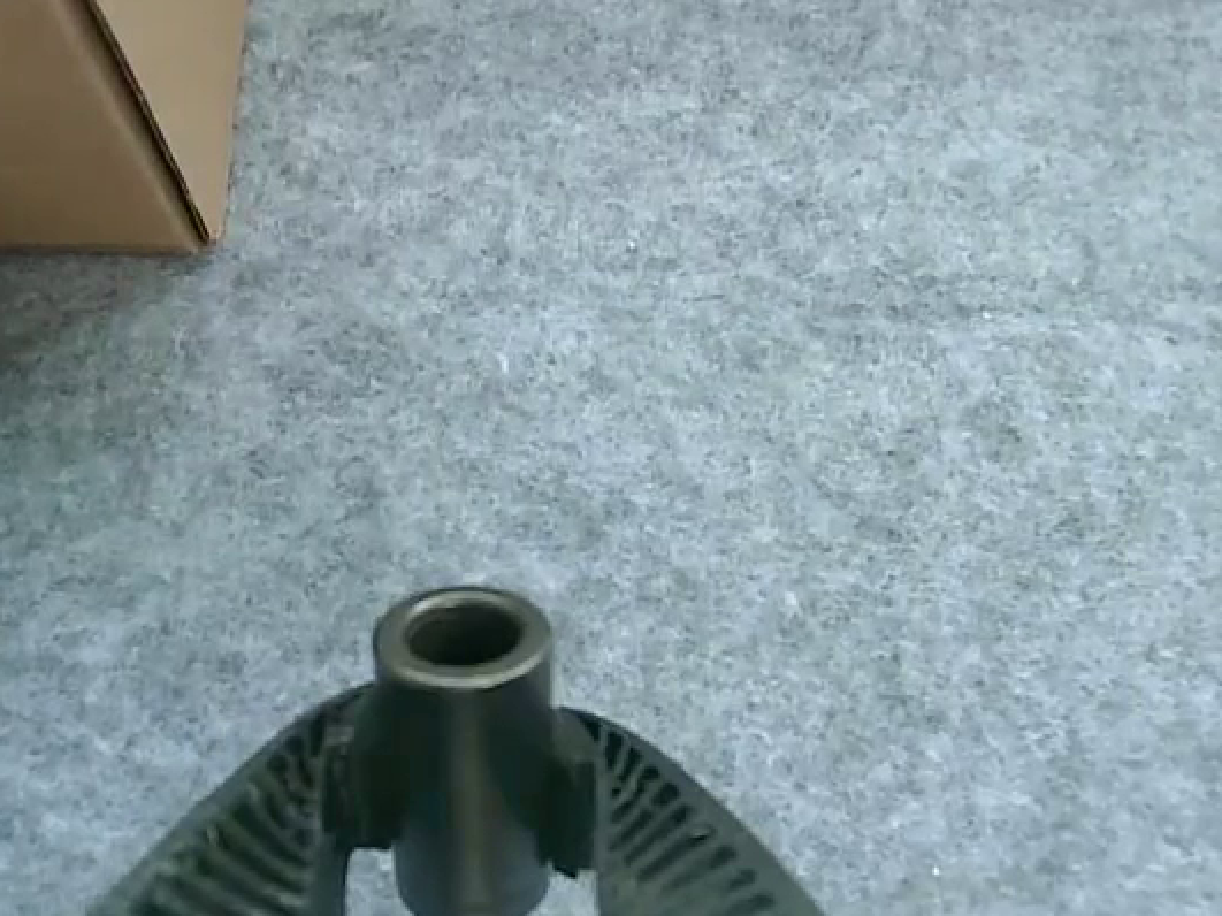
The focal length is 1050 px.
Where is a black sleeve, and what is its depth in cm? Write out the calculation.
Location: (463, 742)
Endpoints: (352, 779), (561, 743)
Apparent span = sqrt((561 - 352)^2 + (779 - 743)^2) = 212 px
Physical span ≈ 2.2 cm
Distance from the camera = focal length * physical span / apparent span = 1050 * 2.2 / 212 = 10.9 cm
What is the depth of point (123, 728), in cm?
15.8
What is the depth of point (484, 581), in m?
0.17
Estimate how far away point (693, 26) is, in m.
0.20
